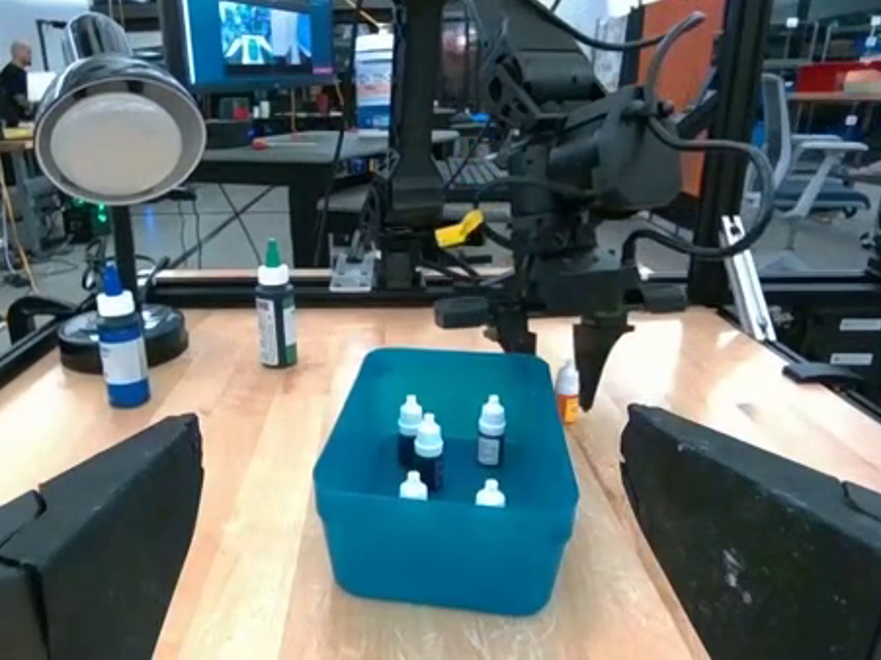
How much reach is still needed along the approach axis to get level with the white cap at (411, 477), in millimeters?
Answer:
237 mm from the fingertips.
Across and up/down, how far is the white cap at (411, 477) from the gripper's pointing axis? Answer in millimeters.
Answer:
Move 27 mm to the right and 172 mm down.
